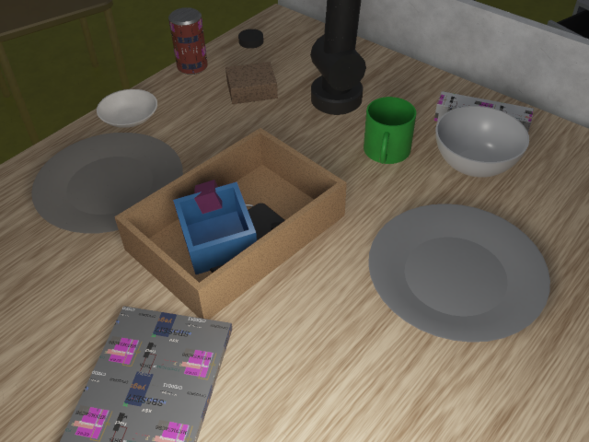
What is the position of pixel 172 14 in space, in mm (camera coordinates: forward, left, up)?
(1297, 246, 417)

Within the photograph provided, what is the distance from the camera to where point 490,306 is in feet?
3.057

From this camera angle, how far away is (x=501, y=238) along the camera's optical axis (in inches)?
39.77

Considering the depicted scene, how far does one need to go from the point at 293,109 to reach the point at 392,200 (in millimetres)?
311

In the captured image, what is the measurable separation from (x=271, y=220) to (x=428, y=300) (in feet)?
0.928

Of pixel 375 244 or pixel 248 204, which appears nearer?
pixel 375 244

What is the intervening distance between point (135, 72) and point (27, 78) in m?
0.452

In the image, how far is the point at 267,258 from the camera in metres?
0.958

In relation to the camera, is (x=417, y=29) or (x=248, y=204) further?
(x=417, y=29)

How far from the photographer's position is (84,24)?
2.601m

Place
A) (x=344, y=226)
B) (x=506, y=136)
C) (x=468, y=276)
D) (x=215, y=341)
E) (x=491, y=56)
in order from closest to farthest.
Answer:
1. (x=215, y=341)
2. (x=468, y=276)
3. (x=344, y=226)
4. (x=506, y=136)
5. (x=491, y=56)

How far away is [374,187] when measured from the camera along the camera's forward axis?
111.4 centimetres

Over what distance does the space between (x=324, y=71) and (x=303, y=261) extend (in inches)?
15.60

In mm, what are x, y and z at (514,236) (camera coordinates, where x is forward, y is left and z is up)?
(1005, -344, -24)

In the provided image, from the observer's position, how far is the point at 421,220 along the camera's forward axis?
1.037 metres

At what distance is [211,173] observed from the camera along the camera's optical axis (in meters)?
1.065

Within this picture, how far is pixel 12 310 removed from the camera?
94.4 cm
